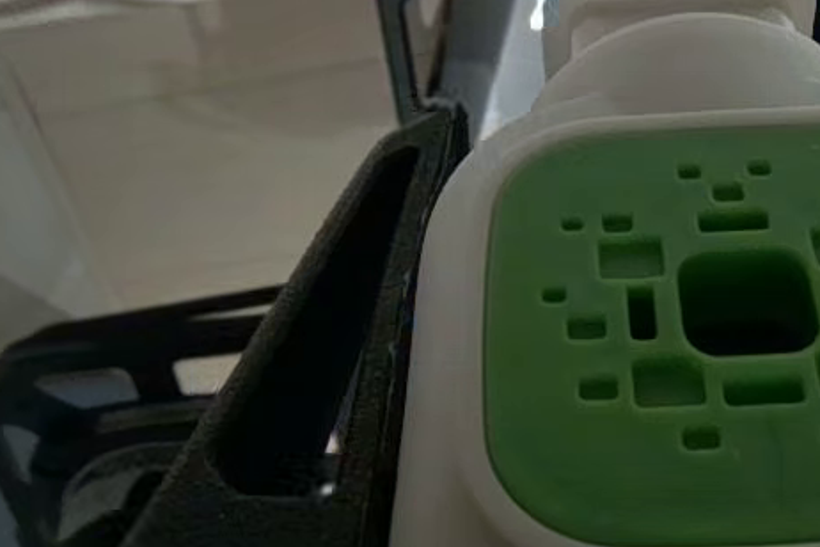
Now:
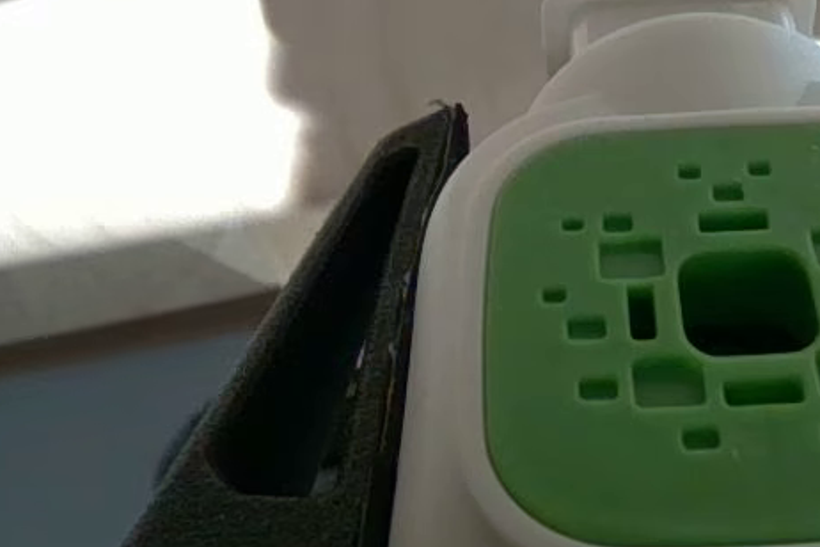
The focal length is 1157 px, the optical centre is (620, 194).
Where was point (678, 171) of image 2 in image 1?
on the gripper
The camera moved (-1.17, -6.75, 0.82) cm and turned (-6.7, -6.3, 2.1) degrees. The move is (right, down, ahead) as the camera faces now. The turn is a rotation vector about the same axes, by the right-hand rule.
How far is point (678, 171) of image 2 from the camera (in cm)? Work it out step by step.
In image 1: it moves with the camera, so can't triangulate
Estimated depth: about 8.6 cm
